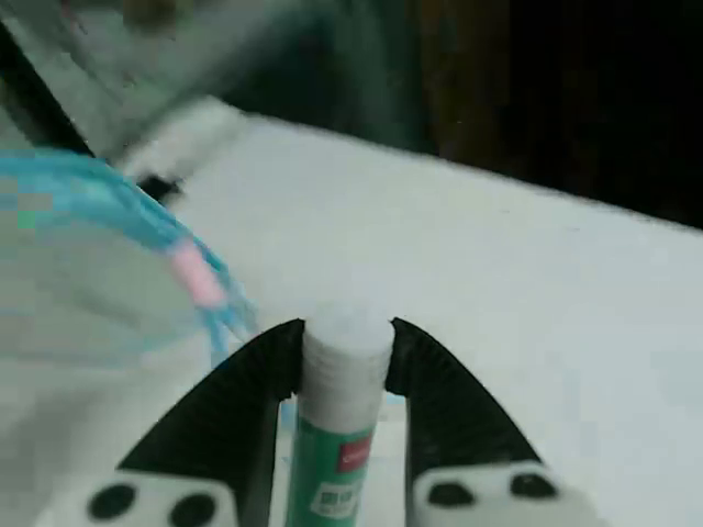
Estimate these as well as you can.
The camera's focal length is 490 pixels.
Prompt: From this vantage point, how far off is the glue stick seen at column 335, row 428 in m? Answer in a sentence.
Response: The z-distance from the camera to the glue stick seen at column 335, row 428 is 0.132 meters.

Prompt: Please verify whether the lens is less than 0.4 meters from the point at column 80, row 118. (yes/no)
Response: no

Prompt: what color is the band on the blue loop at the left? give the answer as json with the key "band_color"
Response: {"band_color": "pink"}

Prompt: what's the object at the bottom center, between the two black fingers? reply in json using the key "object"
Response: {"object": "glue stick"}

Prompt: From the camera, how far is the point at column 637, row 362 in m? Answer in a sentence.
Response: The z-distance from the camera to the point at column 637, row 362 is 0.327 meters.

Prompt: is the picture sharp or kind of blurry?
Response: it's pretty blurry, especially in the background.

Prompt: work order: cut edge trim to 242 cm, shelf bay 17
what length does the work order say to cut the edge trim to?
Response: the edge trim should be cut to 242 cm.

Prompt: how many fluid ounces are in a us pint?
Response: there are 16 us fluid ounces in a us pint.

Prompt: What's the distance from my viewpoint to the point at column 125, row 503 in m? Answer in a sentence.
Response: Relative to the camera, the point at column 125, row 503 sits at a depth of 0.072 meters.

